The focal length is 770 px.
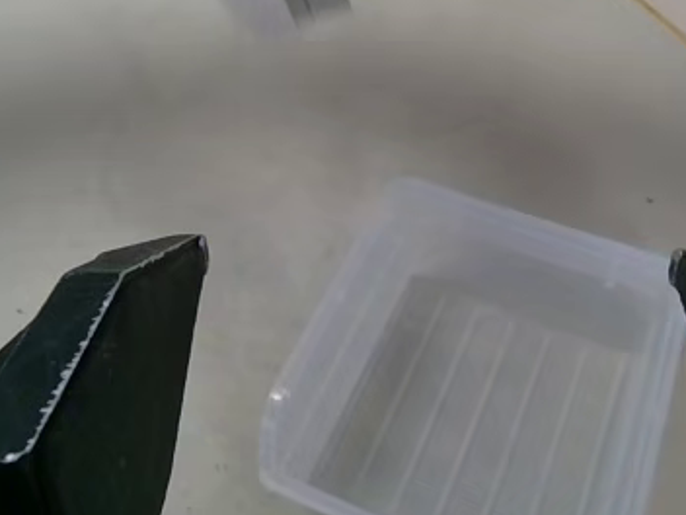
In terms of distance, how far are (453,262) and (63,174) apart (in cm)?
16.7

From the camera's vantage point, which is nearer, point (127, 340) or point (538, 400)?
point (127, 340)

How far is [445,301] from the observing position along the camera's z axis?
282mm

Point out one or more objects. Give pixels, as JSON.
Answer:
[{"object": "shallow clear tray", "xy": [480, 412]}]

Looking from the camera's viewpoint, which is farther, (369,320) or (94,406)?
(369,320)

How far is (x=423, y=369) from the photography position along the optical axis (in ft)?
0.88

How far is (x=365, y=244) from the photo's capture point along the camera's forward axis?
297mm

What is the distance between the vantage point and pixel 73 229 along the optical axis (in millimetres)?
310

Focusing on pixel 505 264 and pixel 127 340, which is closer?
pixel 127 340

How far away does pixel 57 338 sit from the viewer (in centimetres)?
6.9

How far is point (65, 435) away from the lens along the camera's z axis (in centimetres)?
6.3

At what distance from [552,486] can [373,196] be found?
0.422ft

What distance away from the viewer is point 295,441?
0.838 ft

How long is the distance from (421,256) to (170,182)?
0.11m

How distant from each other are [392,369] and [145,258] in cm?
19.1

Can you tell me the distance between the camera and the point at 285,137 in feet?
1.09

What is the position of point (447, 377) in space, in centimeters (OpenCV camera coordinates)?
(3.6, 4.0, 26.5)

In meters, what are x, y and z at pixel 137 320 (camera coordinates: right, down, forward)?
(-0.020, 0.006, 0.078)
